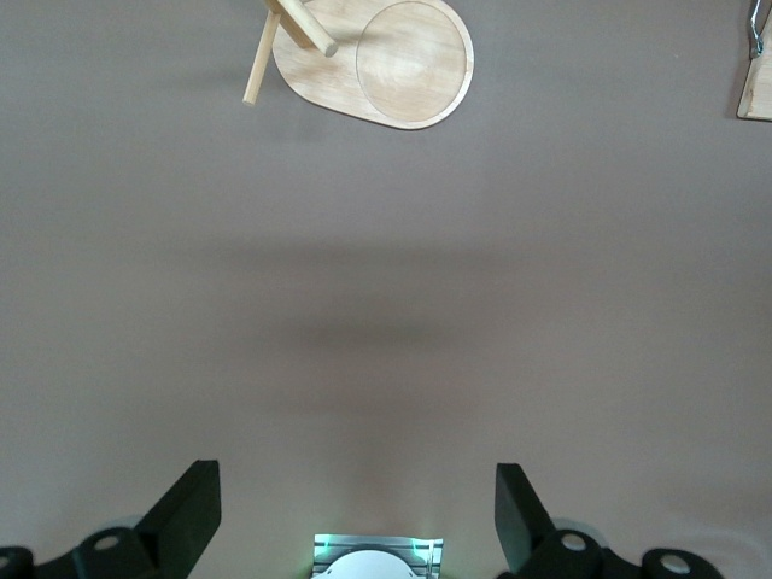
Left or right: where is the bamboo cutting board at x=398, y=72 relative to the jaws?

Right.

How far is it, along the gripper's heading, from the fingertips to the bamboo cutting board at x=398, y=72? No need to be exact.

36 centimeters.

